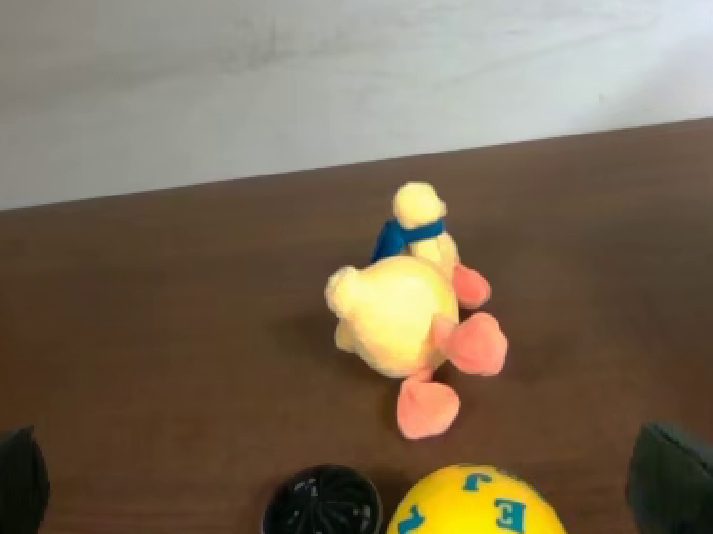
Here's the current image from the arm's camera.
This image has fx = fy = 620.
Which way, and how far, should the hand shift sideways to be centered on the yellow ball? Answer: Right: 0.047 m
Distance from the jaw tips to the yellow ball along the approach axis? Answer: Approximately 0.073 m
